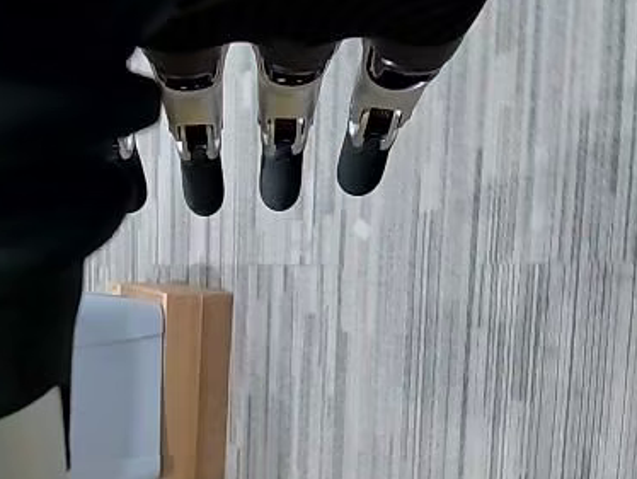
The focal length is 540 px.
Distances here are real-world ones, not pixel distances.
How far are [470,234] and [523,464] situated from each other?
27.1 centimetres

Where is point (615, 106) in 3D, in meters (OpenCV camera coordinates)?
(0.282, -0.125, 0.571)

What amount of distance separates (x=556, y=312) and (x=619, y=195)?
13.1cm

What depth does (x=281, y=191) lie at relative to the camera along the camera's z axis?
0.588 feet

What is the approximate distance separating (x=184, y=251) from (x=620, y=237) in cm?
95.2

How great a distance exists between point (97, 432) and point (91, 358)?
0.143 meters

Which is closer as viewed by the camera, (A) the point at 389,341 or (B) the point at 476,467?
(B) the point at 476,467

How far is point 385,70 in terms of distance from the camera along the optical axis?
12.0cm

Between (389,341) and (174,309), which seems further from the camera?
(174,309)

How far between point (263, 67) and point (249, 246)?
93.4cm

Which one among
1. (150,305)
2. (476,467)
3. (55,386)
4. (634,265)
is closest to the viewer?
(55,386)

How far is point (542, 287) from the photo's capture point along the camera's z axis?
613 mm

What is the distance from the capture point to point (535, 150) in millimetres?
630

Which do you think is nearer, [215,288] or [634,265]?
[634,265]

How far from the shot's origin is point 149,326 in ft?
3.273

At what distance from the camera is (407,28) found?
87 millimetres

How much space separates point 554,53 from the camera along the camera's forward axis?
2.034ft

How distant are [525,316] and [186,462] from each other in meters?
0.766

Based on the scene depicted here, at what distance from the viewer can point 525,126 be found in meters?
0.641

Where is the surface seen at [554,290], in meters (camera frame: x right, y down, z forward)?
(0.248, 0.057, 0.604)

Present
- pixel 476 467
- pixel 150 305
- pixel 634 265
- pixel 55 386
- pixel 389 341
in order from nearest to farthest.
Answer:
pixel 55 386
pixel 634 265
pixel 476 467
pixel 389 341
pixel 150 305

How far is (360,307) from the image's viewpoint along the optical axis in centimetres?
82.0

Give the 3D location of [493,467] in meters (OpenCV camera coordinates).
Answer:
(0.205, 0.272, 0.643)
